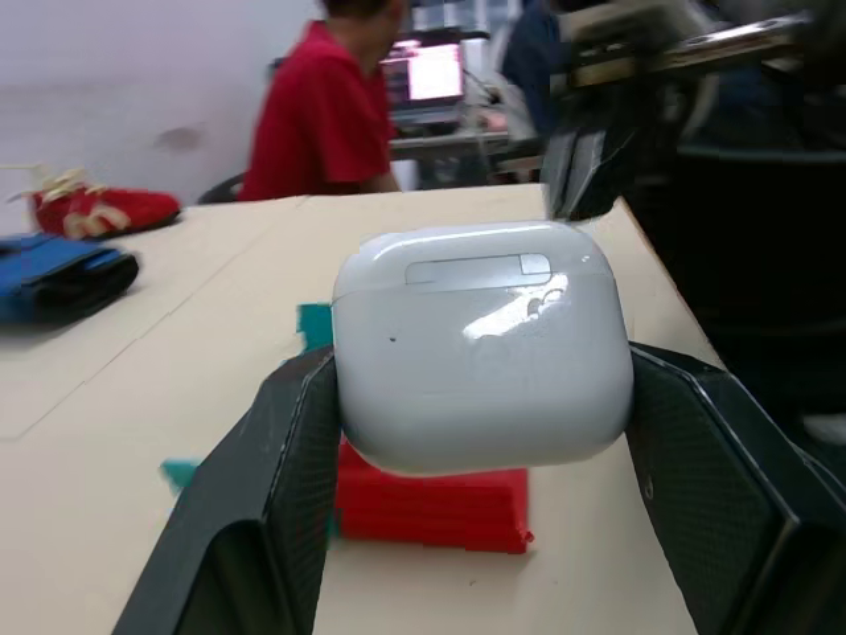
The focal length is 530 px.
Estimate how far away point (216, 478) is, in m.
0.063
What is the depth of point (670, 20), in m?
0.179
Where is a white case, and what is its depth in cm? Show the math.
Location: (483, 356)
Edge pixels: (336, 360), (625, 334)
Apparent span = √((625 - 336)² + (360 - 334)²) = 290 px
Real span ≈ 5.1 cm
Depth = focal length × real span / apparent span = 530 × 5.1 / 290 = 9.3 cm
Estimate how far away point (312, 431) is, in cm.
7.6
